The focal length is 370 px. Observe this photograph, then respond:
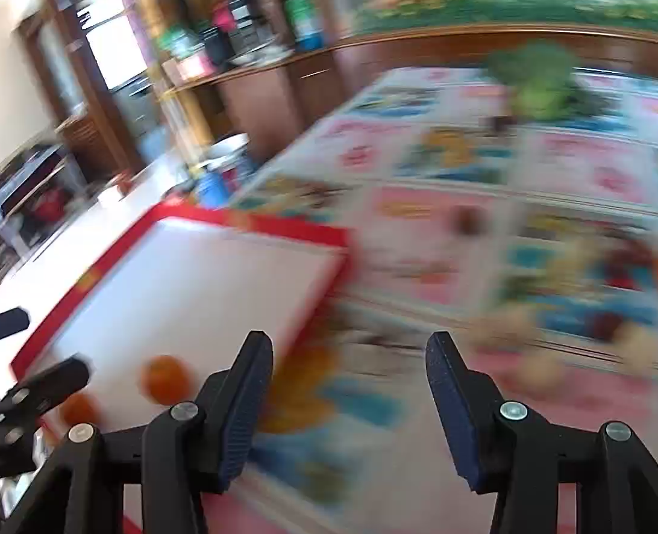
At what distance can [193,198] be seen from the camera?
2.188m

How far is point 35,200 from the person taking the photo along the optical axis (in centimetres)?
304.9

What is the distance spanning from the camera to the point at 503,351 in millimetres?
197

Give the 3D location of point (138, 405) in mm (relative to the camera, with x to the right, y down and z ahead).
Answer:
(-136, 100, 228)

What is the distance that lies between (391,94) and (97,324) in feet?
1.738

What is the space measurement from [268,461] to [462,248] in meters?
0.201

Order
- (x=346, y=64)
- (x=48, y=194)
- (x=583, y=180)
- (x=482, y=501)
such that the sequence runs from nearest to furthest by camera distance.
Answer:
(x=482, y=501) < (x=583, y=180) < (x=346, y=64) < (x=48, y=194)

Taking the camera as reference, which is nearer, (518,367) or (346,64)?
(518,367)

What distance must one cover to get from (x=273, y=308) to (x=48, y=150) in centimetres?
389.0

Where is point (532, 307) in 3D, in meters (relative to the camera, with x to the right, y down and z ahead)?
(0.129, 0.028, 0.211)

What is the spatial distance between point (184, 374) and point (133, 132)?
12.712 ft

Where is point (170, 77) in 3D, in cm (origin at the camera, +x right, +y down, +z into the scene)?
(-90.3, -103.8, 174.8)

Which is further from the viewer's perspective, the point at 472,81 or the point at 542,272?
the point at 472,81

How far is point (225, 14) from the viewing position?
153.8 cm

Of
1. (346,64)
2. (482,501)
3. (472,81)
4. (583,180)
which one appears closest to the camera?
(482,501)

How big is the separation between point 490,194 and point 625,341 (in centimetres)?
18.1

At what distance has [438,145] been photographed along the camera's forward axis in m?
0.395

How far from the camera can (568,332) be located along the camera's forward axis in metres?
0.189

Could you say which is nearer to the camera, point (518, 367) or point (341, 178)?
point (518, 367)

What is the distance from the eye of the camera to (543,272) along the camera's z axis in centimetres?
22.7

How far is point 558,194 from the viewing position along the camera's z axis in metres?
0.275

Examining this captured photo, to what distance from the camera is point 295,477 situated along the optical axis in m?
0.178

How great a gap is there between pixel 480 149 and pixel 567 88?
14.4cm
